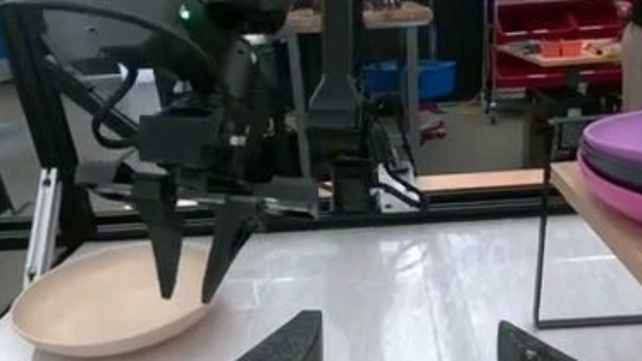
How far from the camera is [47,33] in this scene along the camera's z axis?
2.078 ft

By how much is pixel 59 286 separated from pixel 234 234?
0.809 feet

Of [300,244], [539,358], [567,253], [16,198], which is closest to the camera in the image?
[539,358]

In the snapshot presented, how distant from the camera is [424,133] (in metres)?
3.56

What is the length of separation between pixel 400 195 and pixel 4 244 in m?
0.50

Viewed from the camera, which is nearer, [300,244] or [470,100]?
[300,244]

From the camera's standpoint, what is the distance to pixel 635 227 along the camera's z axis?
0.926 feet

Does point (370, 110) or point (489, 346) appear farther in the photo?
point (370, 110)

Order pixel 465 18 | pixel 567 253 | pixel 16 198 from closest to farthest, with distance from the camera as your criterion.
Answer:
pixel 567 253 → pixel 16 198 → pixel 465 18

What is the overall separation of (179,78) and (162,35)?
3.2cm

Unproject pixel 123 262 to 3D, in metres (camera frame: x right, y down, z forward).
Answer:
(-0.208, 0.087, 0.592)

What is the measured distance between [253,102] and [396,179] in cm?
33.3

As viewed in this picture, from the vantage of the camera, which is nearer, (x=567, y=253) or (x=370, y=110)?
(x=567, y=253)

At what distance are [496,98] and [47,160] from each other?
130.18 inches

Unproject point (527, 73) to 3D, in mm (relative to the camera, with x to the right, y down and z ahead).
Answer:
(1137, -586, 3074)

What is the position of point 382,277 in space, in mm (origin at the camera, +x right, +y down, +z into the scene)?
(62, 97, 548)

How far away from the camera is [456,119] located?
3778mm

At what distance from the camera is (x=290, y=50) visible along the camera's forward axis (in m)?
2.57

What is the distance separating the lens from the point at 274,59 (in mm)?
2556

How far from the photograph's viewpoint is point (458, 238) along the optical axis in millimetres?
611

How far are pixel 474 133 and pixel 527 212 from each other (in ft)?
10.11

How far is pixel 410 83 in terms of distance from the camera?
281.2 centimetres

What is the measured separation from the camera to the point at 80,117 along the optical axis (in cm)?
68.3
